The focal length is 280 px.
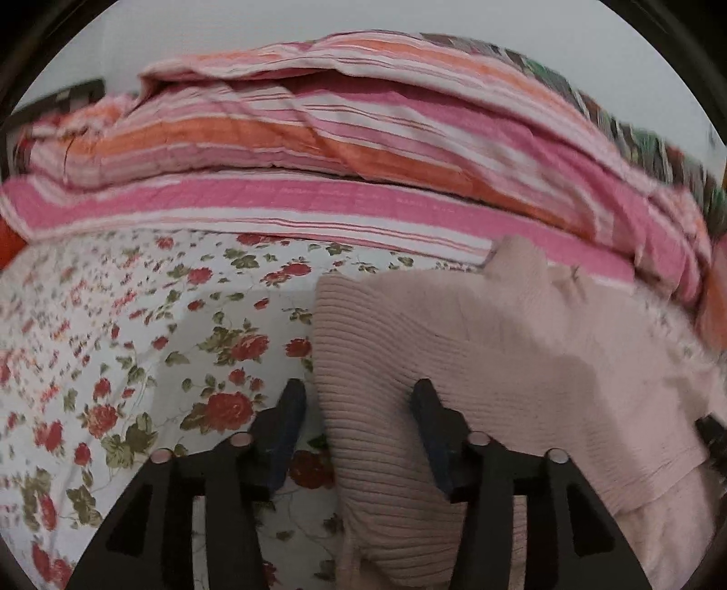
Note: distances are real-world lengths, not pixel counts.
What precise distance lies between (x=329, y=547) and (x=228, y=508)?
0.050 meters

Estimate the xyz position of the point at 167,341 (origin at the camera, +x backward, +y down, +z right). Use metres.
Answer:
(-0.130, 0.014, -0.107)

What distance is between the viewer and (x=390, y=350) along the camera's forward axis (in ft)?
0.433

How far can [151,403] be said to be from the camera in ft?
0.335

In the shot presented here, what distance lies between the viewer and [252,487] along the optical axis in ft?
0.203

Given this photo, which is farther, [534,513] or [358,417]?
[358,417]

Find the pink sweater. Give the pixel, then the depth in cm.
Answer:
(491, 359), 14.4 cm

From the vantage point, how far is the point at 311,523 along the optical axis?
81mm

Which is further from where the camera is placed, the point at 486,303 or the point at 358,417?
the point at 486,303

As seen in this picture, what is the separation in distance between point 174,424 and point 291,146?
0.887ft

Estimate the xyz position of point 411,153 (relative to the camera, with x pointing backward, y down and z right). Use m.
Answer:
(-0.243, -0.163, 0.052)

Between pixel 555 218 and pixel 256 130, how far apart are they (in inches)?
14.26

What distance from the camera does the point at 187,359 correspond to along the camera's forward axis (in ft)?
0.407

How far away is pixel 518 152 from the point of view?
0.224 metres

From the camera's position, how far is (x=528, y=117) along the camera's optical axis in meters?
0.199

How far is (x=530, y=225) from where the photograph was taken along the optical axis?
27.6 centimetres

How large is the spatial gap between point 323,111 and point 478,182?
0.582 feet

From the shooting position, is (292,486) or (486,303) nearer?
(292,486)
